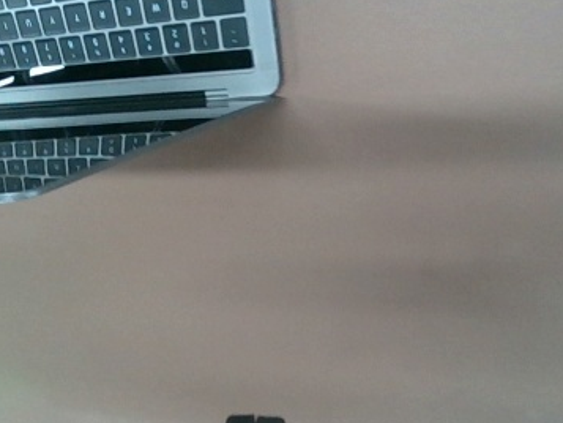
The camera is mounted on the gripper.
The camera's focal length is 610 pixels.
> Is pixel (358, 172) more than 7 in from where the picture was taken?
Yes.
> Is pixel (297, 144) more than 8.3 in from where the picture was taken?
Yes.
> Is pixel (76, 256) more than 45 in from where the picture was taken?
No.
> Is pixel (458, 73) more than 7 in from where the picture was taken?
Yes.
> Is pixel (48, 127) more than 20 in from where the picture was taken?
No.
> Is pixel (404, 5) more than 9.2 in from where the picture was taken?
Yes.
> Any idea how far pixel (76, 256) is from pixel (358, 172), in inches?
9.1 in.
